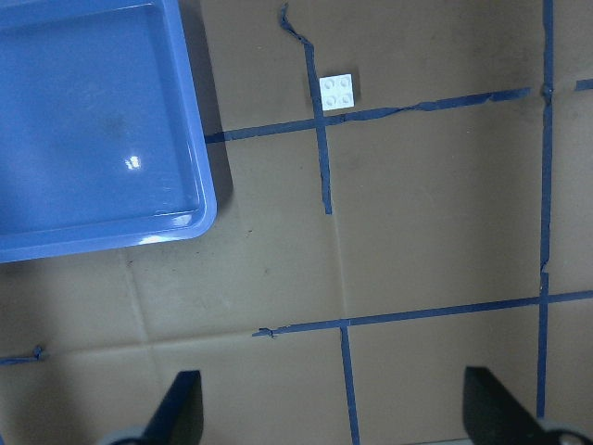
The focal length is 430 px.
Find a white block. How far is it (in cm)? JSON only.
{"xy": [336, 87], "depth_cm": 43.2}
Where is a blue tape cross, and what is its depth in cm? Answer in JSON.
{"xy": [309, 50], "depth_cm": 44.2}
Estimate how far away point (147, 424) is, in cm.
57.8
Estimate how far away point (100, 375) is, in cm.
55.8
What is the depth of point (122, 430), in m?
0.58
